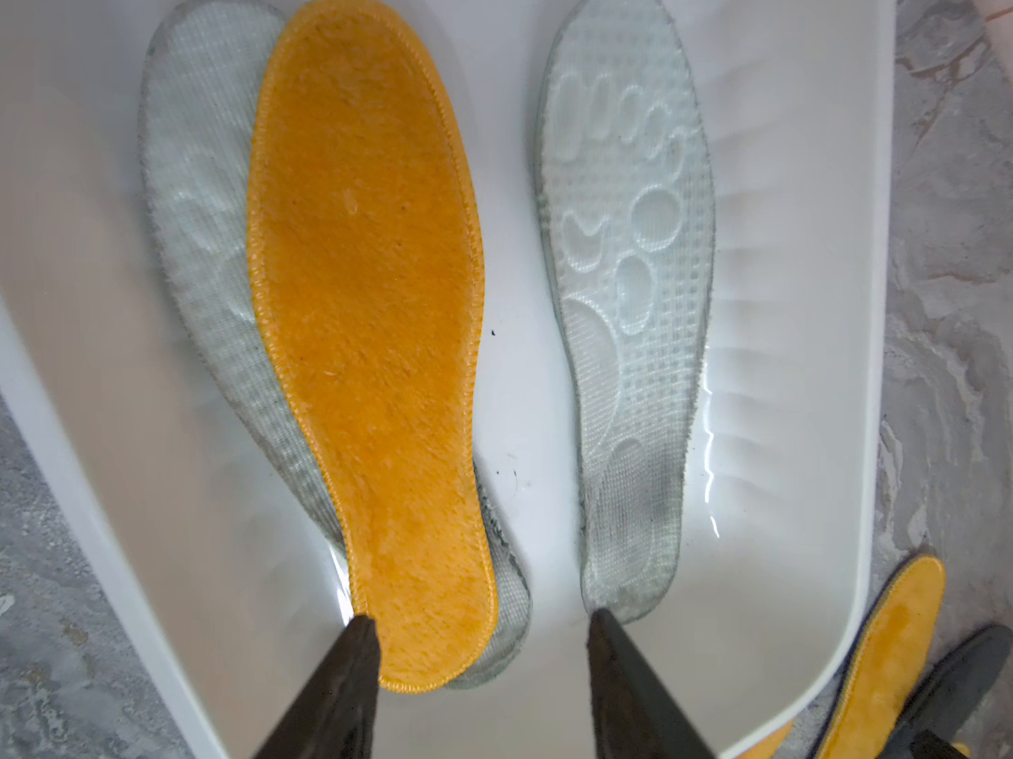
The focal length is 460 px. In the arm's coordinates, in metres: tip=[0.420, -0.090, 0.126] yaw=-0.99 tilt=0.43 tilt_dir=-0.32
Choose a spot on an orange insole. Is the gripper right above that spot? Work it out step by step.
Orange insole: at (367, 307)
Spot straight below the gripper: (411, 475)
Offset right in the image ≈ -0.013 m
Offset up in the image ≈ 0.057 m
Image right, in the arm's axes = (cos(yaw), sin(yaw)) = (cos(-0.99), sin(-0.99)) = (0.549, -0.836)
Image up, in the arm's axes = (-sin(yaw), cos(yaw)) = (0.836, 0.549)
Move = offset right * image right + offset up * image up = -0.013 * (0.549, -0.836) + 0.057 * (0.836, 0.549) = (0.041, 0.042) m
New position = tip + move = (0.420, -0.090) + (0.041, 0.042) = (0.461, -0.048) m
Distance to move = sqrt(0.041^2 + 0.042^2) = 0.059 m
Lined up (within 0.02 m)? 0.059 >= 0.02, so no
